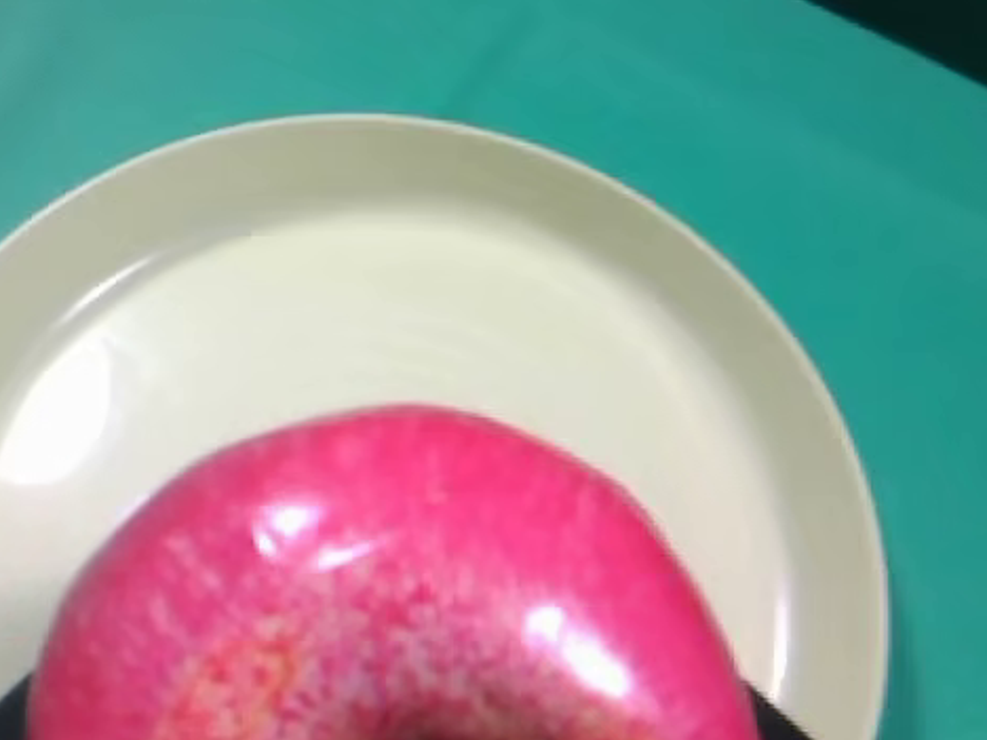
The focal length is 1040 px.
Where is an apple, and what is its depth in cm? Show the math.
Location: (389, 698)
Opposite edges: (32, 691), (745, 691)
Size in the image = 745 - 32 = 713 px
Actual size ≈ 6.1 cm
Distance = focal length * actual size / size in the image = 1040 * 6.1 / 713 = 8.9 cm
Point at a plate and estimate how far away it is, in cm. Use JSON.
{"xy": [252, 277], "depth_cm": 23.5}
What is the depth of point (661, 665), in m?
0.084
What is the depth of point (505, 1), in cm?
28.7
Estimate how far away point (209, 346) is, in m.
0.226
